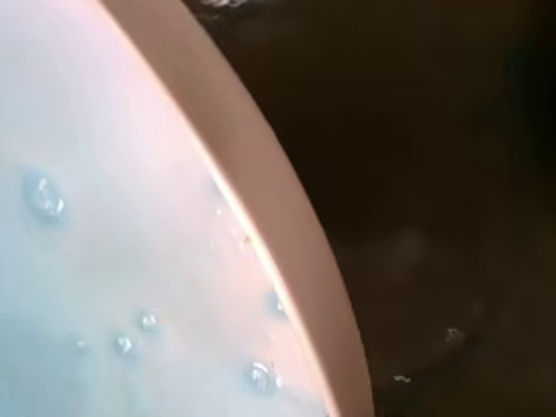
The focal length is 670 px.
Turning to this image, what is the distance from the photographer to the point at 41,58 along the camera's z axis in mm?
98

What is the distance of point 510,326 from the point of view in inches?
8.60

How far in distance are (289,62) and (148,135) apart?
0.431 feet

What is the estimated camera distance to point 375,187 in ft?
0.72

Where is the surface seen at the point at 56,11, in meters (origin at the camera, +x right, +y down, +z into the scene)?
(-0.029, -0.027, 0.093)

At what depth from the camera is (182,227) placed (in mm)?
97

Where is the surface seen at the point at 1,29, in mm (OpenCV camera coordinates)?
(-39, -25, 99)

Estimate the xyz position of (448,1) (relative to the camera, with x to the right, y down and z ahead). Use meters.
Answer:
(0.051, -0.062, 0.193)

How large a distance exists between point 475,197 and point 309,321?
141 mm

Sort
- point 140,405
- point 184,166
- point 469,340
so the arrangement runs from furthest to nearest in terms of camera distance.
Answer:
point 469,340 > point 140,405 > point 184,166

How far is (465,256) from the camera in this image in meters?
0.22

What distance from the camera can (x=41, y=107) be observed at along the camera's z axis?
0.334ft

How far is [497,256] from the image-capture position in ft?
0.69

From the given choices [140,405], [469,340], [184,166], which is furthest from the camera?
[469,340]

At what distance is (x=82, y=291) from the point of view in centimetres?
11.4

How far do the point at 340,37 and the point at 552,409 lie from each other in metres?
0.15

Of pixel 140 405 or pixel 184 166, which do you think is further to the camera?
pixel 140 405

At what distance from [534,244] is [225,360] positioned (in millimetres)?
138

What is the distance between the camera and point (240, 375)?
0.334ft

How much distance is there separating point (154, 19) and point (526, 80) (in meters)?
0.14

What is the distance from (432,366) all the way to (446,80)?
0.10m

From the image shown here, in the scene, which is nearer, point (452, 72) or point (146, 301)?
point (146, 301)

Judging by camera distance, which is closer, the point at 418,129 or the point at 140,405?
the point at 140,405
